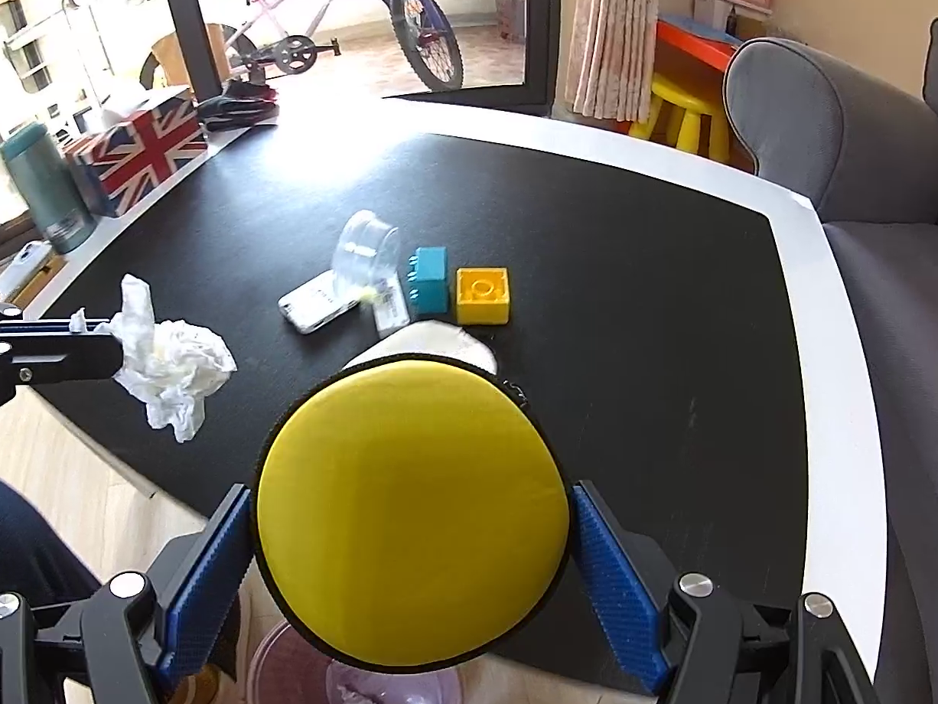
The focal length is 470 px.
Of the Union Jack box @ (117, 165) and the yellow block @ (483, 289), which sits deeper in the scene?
Of the Union Jack box @ (117, 165) and the yellow block @ (483, 289), the more distant from the viewpoint is the Union Jack box.
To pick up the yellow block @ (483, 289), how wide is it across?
The physical width of the yellow block @ (483, 289) comes out to 3.4 centimeters.
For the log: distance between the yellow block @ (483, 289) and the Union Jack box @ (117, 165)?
The real-world distance between the yellow block @ (483, 289) and the Union Jack box @ (117, 165) is approximately 44.1 centimeters.
